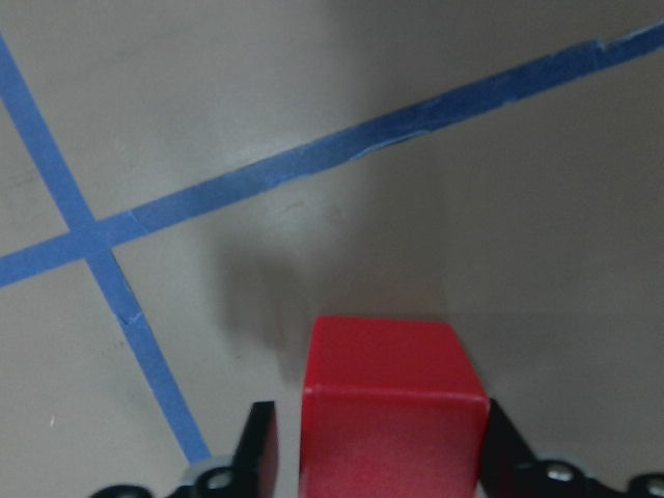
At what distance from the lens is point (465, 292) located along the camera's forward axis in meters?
0.18

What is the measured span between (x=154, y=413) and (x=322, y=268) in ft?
0.30

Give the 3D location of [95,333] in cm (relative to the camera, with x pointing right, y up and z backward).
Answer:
(-9.3, -3.3, -18.5)

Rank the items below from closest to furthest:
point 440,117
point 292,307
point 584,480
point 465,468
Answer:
point 584,480
point 465,468
point 440,117
point 292,307

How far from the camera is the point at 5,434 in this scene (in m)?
0.20

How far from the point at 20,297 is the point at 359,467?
0.458 feet

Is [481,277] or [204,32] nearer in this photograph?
[204,32]

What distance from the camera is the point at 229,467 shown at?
0.377 ft

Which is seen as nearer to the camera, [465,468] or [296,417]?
[465,468]

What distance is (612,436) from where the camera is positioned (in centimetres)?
19.4

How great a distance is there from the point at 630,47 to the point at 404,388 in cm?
12.8

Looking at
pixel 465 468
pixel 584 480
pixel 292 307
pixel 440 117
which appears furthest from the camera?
pixel 292 307

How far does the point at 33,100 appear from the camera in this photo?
161mm

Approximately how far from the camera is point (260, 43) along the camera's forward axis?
15.5 cm

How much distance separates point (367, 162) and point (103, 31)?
95 millimetres

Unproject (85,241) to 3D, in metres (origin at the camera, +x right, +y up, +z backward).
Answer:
(-0.092, 0.002, -0.174)

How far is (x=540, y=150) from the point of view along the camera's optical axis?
6.38 inches

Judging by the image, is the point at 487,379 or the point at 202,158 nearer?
the point at 202,158

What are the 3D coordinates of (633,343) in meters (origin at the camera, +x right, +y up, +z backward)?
(0.110, -0.036, -0.182)

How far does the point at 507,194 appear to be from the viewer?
166 millimetres

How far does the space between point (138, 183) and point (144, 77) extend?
35 millimetres

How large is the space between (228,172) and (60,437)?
0.438ft

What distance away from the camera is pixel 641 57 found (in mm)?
154
